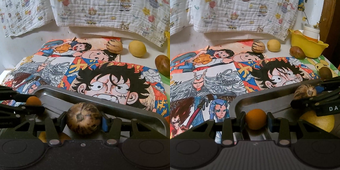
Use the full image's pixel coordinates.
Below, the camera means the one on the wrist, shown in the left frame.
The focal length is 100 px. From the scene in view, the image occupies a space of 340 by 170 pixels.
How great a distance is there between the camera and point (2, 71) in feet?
3.40

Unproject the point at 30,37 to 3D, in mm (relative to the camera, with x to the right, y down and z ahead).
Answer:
(-340, -303, 493)

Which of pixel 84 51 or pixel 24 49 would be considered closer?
pixel 84 51

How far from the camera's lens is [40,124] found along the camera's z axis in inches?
3.23

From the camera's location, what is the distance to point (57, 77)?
26.5 centimetres

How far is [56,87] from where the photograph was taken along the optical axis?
0.729 ft

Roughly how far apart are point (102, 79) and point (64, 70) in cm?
11.3

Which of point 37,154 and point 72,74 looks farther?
point 72,74

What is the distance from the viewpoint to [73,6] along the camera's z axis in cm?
27.4

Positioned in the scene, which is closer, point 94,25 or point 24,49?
point 94,25

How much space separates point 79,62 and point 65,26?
0.571ft

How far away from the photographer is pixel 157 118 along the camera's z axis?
0.13 metres

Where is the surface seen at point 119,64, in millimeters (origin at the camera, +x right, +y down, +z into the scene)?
(98, -59, 266)

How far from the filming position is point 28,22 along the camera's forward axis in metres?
0.40

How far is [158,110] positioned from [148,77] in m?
0.10

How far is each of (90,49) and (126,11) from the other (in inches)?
8.02

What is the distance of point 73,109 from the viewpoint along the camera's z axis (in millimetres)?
119
